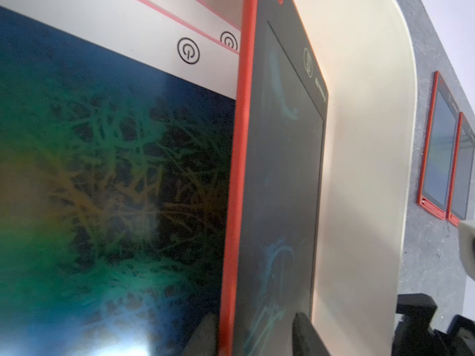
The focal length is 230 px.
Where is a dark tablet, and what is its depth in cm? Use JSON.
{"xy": [464, 150], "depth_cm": 51.8}
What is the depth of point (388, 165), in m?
0.169
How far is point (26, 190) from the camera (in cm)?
8.9
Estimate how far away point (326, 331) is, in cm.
18.8
